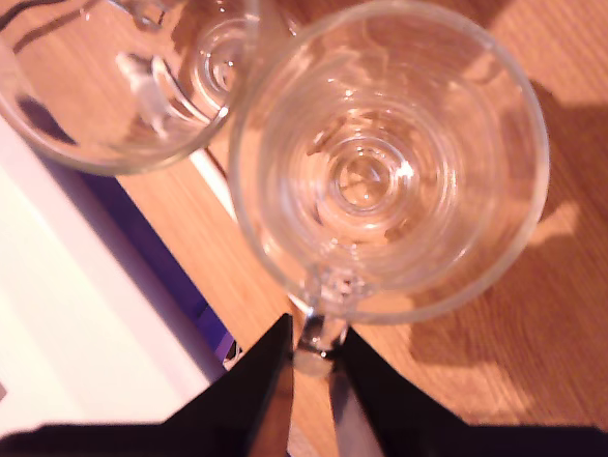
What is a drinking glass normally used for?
Holding beverages for drinking
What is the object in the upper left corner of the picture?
It is a clear glass vessel with a round rim.
Distance from camera: which is greater, the point located at (211, 170) or the spot at (265, 374)?
The point located at (211, 170).
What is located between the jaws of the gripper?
The handle of a clear glass mug
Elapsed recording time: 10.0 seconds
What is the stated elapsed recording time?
10.0 seconds
